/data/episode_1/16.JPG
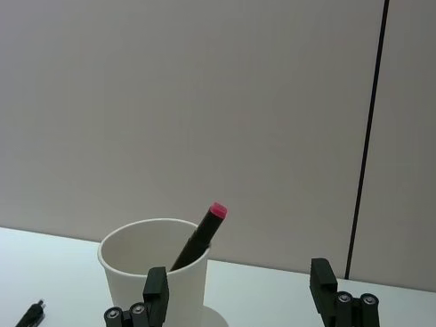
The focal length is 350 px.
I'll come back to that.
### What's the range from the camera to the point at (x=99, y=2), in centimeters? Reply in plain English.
The point at (x=99, y=2) sits about 37.4 cm away.

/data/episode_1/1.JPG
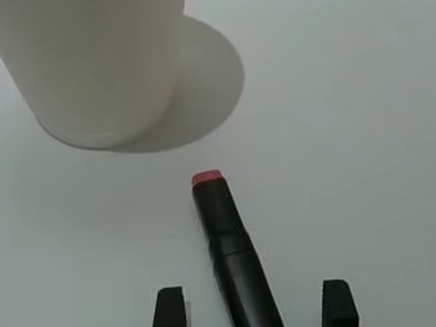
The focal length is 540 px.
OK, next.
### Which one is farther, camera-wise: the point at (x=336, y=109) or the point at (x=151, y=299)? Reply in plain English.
The point at (x=336, y=109) is the more distant one.

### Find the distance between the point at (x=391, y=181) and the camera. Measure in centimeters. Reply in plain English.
22.2 cm.

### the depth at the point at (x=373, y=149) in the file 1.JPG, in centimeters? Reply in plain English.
Roughly 23.1 cm.

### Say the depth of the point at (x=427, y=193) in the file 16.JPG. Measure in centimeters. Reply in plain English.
Approximately 34.7 cm.

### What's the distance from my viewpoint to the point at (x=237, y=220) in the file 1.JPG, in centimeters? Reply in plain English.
19.6 cm, roughly.

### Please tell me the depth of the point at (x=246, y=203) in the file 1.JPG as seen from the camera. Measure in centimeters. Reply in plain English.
Estimated at 21.6 cm.

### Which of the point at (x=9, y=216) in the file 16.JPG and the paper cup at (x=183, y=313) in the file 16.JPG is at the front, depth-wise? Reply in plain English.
The paper cup at (x=183, y=313) in the file 16.JPG is the nearer one.

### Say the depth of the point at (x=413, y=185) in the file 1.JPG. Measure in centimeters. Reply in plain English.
Its depth is about 22.0 cm.

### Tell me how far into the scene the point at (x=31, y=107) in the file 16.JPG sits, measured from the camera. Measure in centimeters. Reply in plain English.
It's roughly 45.0 cm from the lens.

